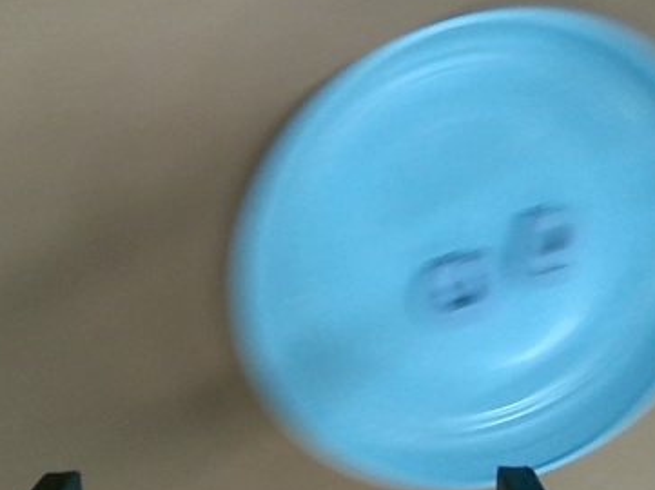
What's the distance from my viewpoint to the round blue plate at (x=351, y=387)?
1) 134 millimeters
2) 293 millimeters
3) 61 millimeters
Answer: 2
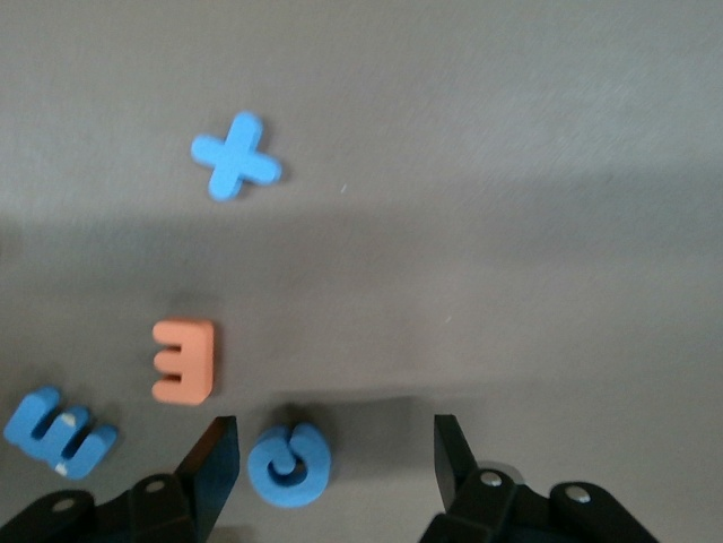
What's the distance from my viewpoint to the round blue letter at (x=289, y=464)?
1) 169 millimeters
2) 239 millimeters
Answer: 1
